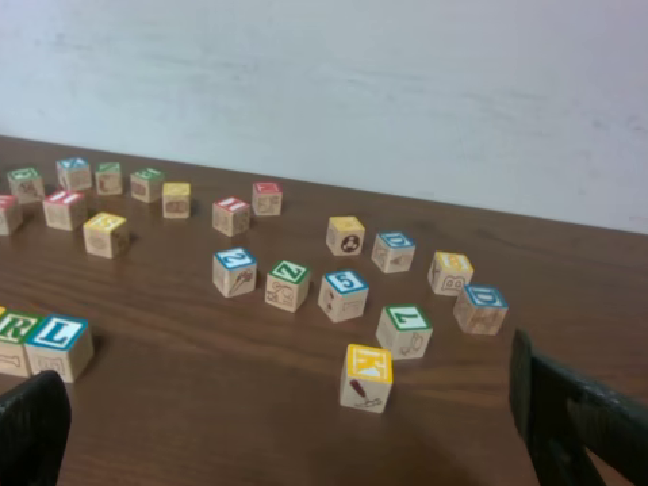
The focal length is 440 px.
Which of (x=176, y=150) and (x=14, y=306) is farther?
(x=176, y=150)

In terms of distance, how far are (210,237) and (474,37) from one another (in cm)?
38.1

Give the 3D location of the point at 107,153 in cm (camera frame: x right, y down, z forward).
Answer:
(-32.0, -13.2, 61.8)

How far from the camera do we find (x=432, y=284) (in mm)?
443

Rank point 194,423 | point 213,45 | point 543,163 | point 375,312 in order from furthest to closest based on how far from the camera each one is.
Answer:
point 543,163 → point 213,45 → point 375,312 → point 194,423

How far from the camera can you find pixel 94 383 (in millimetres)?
283

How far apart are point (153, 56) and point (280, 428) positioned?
1.634 feet

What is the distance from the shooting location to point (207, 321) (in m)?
0.352

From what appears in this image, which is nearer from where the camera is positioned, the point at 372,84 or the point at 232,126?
the point at 372,84

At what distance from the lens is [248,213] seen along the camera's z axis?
47.5 cm

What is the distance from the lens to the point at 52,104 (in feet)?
1.953

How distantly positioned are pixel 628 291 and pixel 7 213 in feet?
2.106

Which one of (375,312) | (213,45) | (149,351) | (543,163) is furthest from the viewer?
(543,163)

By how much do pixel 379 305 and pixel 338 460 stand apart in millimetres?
163

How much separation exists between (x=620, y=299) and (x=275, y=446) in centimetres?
39.8

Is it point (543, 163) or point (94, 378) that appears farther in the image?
point (543, 163)

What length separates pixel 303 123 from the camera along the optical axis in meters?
0.588

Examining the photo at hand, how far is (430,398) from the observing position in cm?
32.3

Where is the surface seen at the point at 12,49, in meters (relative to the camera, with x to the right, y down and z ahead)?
(-0.430, -0.268, 0.560)

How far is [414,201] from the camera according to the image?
0.620 meters

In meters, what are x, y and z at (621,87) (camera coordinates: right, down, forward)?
(0.344, -0.181, 0.545)

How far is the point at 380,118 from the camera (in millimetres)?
578

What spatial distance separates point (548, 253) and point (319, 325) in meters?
0.324
